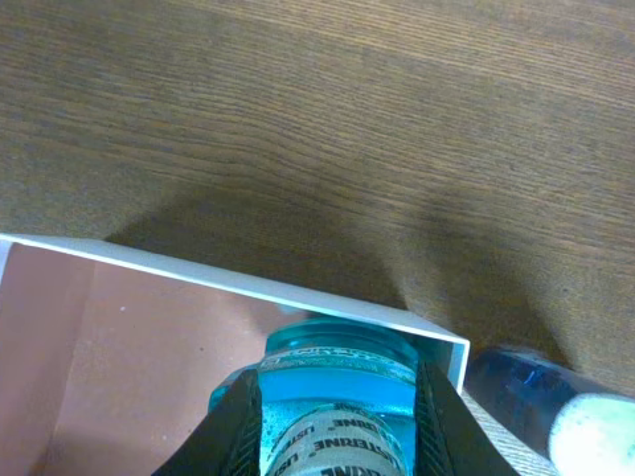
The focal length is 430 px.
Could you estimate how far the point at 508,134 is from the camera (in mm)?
269

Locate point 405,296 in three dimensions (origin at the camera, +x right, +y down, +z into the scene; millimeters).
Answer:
(54, 36, 261)

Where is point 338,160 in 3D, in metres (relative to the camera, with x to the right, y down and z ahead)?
(0.013, -0.047, 0.263)

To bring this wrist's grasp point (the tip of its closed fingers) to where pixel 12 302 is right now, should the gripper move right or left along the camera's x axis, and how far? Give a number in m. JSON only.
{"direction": "left", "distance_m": 0.130}

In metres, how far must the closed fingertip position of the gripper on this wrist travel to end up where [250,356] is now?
0.169

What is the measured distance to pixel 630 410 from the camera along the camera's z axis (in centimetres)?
16.2

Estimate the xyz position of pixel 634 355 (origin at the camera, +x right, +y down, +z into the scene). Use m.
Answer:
(0.199, 0.073, 0.267)

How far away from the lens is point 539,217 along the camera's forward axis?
267 millimetres

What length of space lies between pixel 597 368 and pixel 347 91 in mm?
232

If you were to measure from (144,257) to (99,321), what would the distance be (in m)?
0.065

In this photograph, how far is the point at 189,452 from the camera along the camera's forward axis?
6.1 centimetres

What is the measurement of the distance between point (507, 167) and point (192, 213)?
0.196 m

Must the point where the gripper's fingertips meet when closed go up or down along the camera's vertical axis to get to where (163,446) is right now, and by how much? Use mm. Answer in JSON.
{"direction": "down", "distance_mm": 88}

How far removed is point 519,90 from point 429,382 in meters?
0.247

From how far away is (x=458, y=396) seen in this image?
77mm

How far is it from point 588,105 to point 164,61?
0.879 feet

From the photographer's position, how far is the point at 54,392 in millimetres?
244

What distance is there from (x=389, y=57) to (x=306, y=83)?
0.181ft

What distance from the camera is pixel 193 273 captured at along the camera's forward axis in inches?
7.75

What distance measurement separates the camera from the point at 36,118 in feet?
0.841

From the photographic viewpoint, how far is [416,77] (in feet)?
0.879

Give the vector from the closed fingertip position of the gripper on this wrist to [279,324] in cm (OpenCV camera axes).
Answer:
(-2.2, 1.7, 16.2)
